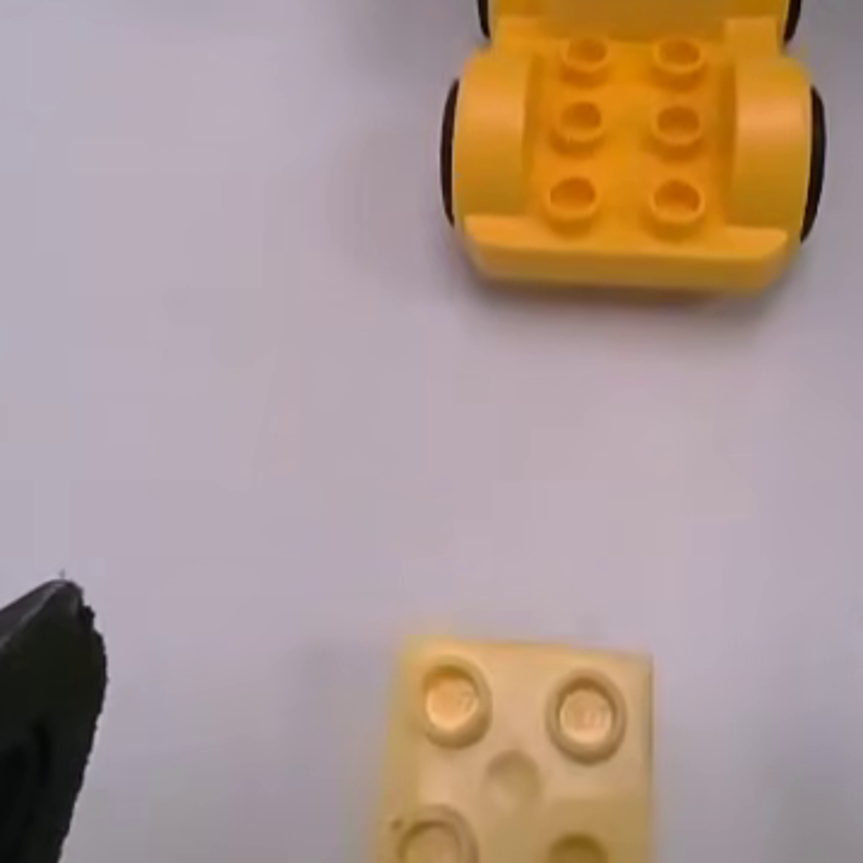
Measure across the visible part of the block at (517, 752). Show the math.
Real size ≈ 3.1 cm
Opposite edges: (388, 752), (650, 752)
Apparent size = 650 − 388 = 262 px
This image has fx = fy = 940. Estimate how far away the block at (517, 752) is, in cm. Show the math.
Depth = focal length × real size ÷ apparent size = 940 × 3.1 ÷ 262 = 11.1 cm
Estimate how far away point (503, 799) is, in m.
0.109
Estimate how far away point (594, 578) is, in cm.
14.0
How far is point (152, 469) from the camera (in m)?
0.156
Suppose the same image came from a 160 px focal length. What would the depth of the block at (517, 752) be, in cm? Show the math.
Depth = focal length × real size ÷ apparent size = 160 × 3.1 ÷ 262 = 1.9 cm
